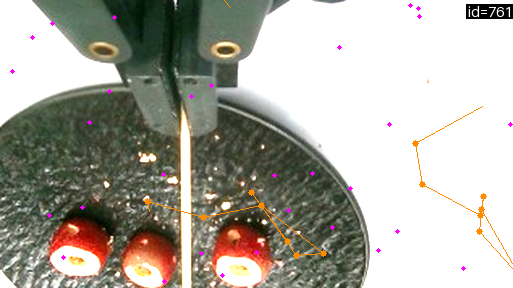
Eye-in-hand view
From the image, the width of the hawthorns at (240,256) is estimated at 0.029 m.
